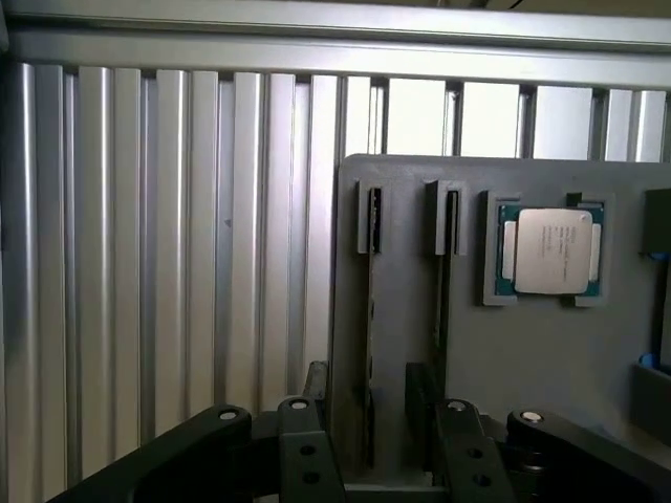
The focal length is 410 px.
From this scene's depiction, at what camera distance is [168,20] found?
0.210 meters

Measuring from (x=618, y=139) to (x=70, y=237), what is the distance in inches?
11.80

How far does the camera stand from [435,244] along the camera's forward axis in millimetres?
192

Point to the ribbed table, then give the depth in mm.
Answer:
(158,263), 220 mm

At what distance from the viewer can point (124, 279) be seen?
0.723 ft

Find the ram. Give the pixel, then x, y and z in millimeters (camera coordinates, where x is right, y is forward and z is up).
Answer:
(369, 315), at (17, 196, -28)

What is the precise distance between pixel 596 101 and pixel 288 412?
232 millimetres

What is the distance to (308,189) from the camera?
0.721 ft

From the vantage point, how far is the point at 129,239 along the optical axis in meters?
0.220

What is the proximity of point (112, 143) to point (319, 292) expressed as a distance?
135 millimetres

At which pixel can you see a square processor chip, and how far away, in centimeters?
[550,250], 20.2 centimeters

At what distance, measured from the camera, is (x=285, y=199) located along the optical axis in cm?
22.0

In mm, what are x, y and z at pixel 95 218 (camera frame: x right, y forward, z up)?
(-127, 218, 20)

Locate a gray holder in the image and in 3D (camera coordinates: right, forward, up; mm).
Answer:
(545, 357), at (113, 219, -54)

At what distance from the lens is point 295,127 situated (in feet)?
0.722

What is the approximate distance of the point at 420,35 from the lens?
0.706ft

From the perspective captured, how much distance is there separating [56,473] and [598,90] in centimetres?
36.3

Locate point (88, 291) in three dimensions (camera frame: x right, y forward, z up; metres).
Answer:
(-0.132, 0.220, -0.019)
